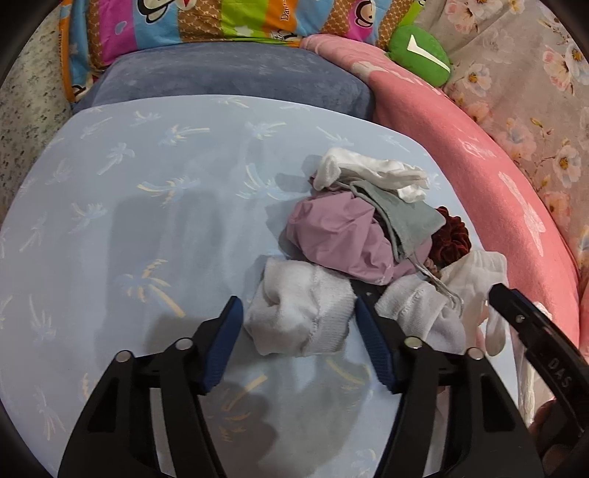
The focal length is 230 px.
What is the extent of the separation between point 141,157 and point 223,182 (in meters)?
0.098

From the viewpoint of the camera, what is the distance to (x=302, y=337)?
10.7 cm

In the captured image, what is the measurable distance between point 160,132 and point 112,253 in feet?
0.495

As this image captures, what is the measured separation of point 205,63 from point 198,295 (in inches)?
19.44

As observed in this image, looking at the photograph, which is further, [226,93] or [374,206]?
[226,93]

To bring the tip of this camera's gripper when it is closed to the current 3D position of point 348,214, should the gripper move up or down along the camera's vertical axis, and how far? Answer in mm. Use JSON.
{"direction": "up", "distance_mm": 50}

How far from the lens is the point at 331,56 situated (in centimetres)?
56.6

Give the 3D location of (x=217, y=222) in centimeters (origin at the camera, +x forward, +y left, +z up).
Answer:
(16.1, 6.1, 1.4)

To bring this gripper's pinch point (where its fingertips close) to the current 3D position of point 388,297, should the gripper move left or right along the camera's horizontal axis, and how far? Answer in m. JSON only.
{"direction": "right", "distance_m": 0.056}

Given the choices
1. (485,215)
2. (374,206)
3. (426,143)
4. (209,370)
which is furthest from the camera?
(426,143)

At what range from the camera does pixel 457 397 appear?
51 mm

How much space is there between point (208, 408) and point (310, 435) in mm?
65

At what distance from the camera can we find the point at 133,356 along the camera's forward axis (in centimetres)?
6.1

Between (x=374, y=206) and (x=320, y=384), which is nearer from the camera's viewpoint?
(x=320, y=384)

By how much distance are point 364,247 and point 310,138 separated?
6.75 inches

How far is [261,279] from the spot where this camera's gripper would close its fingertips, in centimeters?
3.2

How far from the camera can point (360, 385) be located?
4.99 inches

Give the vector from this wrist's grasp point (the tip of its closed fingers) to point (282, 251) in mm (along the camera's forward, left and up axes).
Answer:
(33, 12, 27)

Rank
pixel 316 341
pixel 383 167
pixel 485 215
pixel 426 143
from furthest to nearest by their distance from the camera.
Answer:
pixel 426 143 > pixel 485 215 > pixel 383 167 > pixel 316 341

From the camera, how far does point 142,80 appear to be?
261 millimetres

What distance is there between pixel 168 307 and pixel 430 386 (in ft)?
0.466

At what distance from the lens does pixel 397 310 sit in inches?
4.87

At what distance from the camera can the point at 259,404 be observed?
0.107m

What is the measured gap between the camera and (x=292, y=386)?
0.118m

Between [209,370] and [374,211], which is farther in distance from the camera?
[374,211]

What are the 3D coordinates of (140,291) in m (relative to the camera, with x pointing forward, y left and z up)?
(0.120, 0.105, -0.033)

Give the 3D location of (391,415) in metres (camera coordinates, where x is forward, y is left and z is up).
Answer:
(0.118, -0.067, -0.127)
